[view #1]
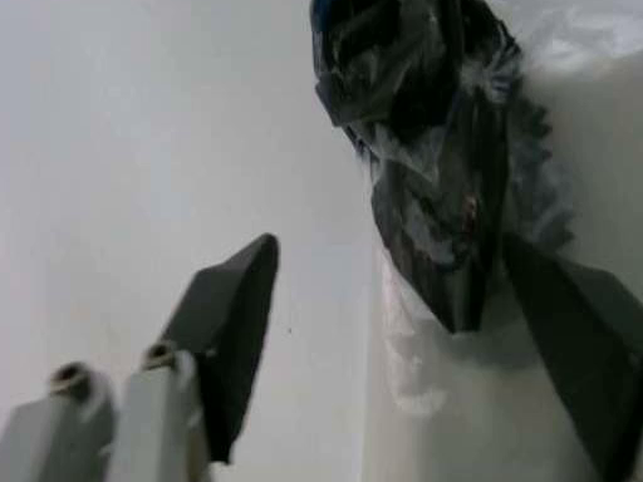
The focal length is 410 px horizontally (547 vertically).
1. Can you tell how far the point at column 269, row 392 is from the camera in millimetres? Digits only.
252
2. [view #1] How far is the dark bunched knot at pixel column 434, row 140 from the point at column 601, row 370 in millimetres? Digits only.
69
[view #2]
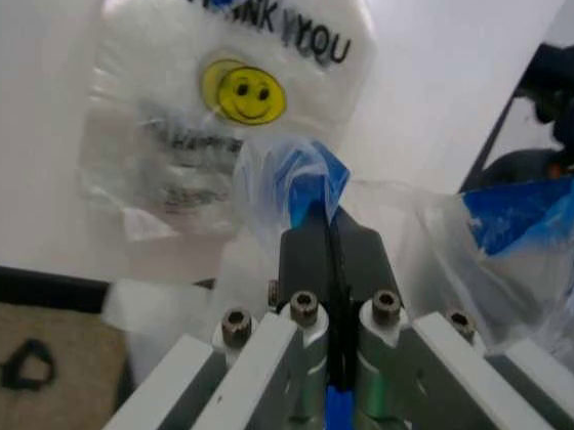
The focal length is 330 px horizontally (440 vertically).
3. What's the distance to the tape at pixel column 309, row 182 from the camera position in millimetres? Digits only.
140
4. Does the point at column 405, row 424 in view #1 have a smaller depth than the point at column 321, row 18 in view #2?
Yes
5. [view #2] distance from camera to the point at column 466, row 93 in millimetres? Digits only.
602
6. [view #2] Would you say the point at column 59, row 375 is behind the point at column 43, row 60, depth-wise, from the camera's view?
Yes
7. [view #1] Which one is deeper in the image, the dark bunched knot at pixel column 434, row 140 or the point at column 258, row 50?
point at column 258, row 50
